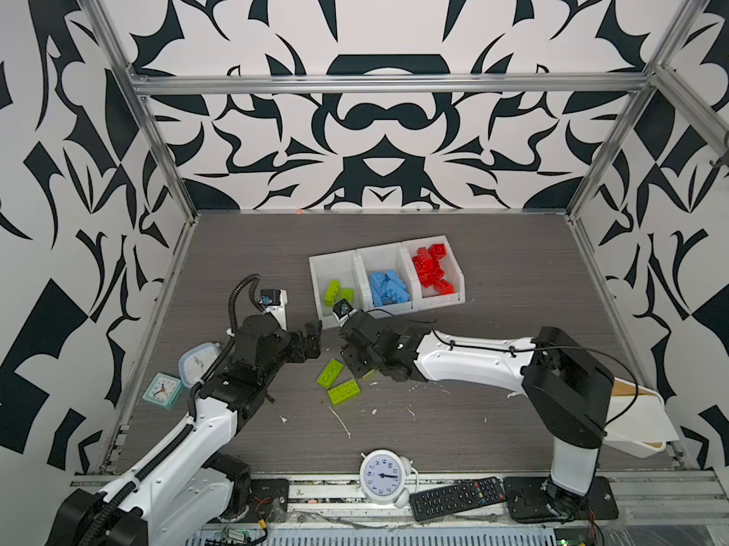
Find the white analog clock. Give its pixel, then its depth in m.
(384, 475), 0.762 m
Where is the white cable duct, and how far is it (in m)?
(496, 540), 0.719 m
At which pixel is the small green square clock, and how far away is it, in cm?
(165, 387), 87.4 cm
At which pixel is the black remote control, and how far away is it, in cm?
(485, 491), 75.7 cm
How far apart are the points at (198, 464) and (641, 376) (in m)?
0.981
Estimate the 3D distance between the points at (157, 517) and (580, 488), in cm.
59.2
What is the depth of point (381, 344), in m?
0.682
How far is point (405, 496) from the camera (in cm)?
74.7
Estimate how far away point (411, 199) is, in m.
1.255
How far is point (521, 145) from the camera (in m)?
1.123
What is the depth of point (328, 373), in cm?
91.1
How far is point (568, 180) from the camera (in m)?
1.203
